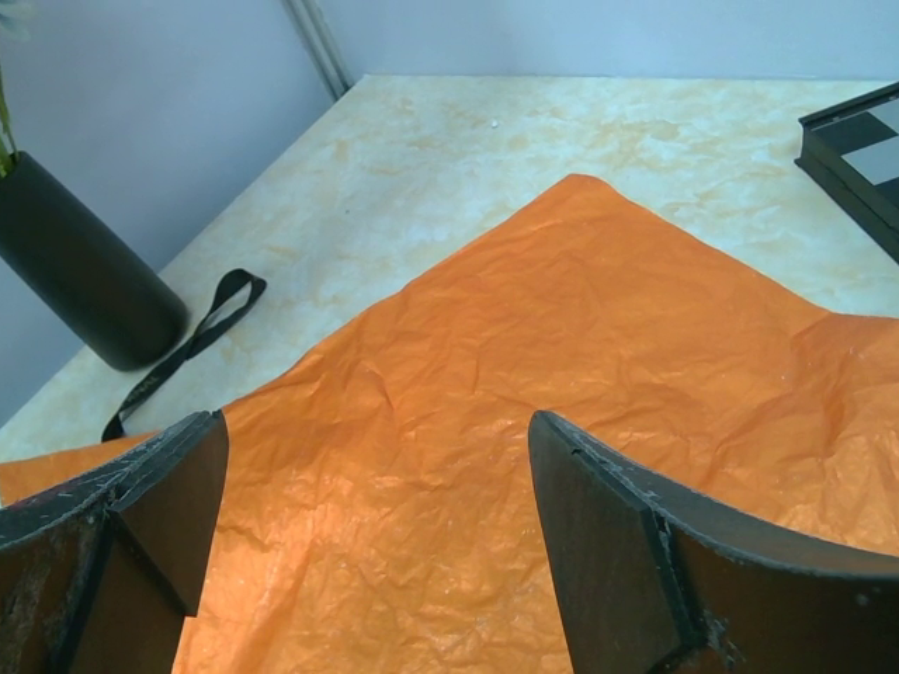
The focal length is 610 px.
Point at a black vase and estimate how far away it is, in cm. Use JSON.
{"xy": [72, 260], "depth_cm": 53.0}
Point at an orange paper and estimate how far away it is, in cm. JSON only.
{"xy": [799, 407], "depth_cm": 32.9}
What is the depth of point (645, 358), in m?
0.40
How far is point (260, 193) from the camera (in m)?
0.76
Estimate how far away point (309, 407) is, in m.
0.49
